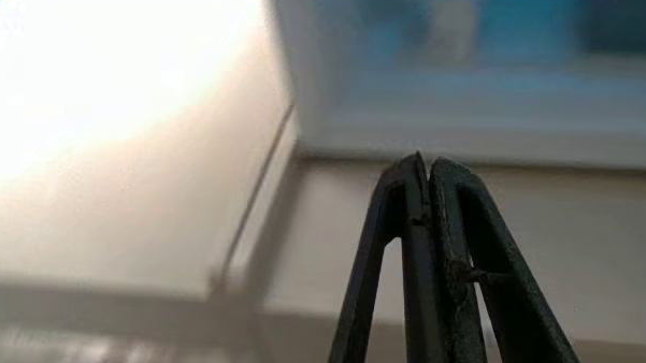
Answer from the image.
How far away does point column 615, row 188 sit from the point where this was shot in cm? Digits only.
54.0

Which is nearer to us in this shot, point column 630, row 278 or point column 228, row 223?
point column 630, row 278

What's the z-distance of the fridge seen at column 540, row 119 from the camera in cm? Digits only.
53.8

